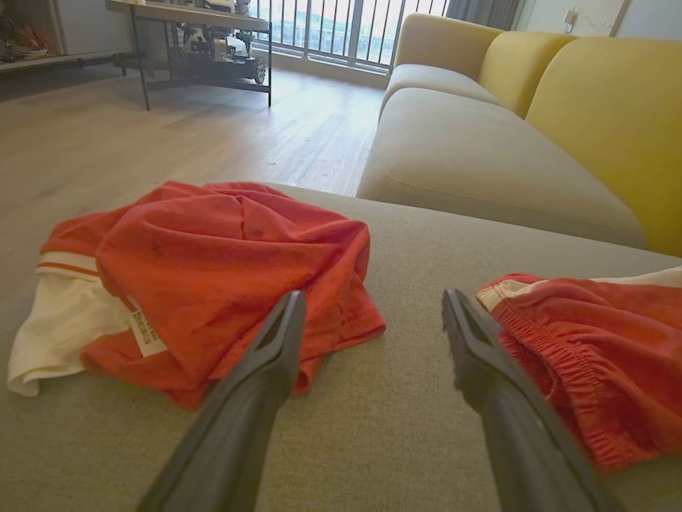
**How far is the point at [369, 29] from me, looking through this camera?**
139.5 in

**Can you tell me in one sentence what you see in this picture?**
Two crumpled red and white garments lie on a grey upholstered surface between my gripper's dark fingers and a yellow-backed sofa, with a table and a railing beyond a window in the background.

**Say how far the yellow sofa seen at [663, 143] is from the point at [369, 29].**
139.6 in

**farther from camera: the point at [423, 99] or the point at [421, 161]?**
the point at [423, 99]

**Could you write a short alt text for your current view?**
Red and white clothes lying on a sofa in a living room, seen past two dark gripper fingers.

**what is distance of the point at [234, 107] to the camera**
85.3 in

